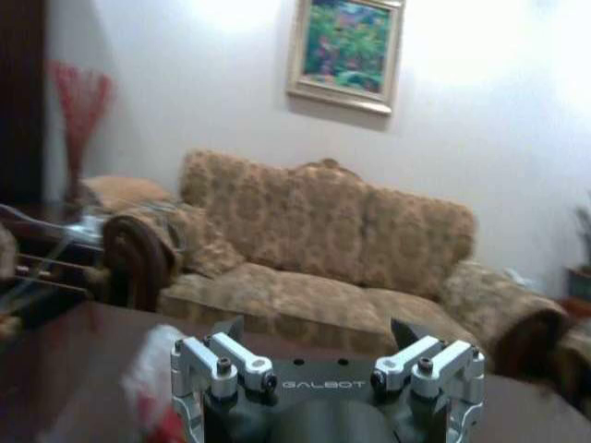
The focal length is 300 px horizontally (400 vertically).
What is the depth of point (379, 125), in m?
2.23
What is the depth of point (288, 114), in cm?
222.9
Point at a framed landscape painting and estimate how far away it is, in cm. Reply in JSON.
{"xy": [345, 41], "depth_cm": 216.0}
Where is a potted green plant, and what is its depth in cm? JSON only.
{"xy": [577, 290], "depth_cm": 210.4}
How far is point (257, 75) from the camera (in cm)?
219.9
